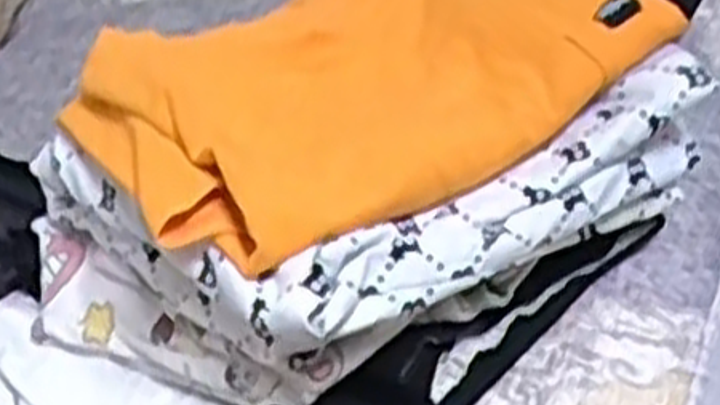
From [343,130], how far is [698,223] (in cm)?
22.7

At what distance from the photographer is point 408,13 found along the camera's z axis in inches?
24.70

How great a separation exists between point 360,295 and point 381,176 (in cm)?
5.8

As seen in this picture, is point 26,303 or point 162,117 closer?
point 162,117

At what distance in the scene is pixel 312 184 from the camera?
0.525 m

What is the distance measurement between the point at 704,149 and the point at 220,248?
0.325 metres

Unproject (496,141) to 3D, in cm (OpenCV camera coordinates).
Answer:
(6.3, -2.8, 54.8)

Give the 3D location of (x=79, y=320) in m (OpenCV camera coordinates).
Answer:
(-0.144, 0.061, 0.618)

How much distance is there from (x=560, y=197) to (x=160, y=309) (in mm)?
205

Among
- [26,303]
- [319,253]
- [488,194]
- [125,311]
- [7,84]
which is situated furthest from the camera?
[7,84]

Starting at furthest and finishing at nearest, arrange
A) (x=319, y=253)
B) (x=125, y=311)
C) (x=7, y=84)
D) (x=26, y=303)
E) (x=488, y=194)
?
(x=7, y=84) > (x=26, y=303) > (x=125, y=311) > (x=488, y=194) > (x=319, y=253)

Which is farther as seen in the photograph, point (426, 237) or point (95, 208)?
point (95, 208)

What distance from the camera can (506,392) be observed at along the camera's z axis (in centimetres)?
57.9

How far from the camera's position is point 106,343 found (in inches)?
23.96

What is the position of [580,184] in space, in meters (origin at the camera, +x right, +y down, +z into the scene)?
(0.102, -0.008, 0.551)

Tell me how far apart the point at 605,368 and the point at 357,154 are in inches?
6.53

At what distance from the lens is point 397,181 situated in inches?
21.13

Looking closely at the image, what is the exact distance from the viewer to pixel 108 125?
0.583m

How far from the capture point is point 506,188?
21.82 inches

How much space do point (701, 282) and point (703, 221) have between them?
44 millimetres

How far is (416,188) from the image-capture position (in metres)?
0.538

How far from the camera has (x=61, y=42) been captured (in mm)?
875

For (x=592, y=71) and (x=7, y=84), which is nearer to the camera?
(x=592, y=71)
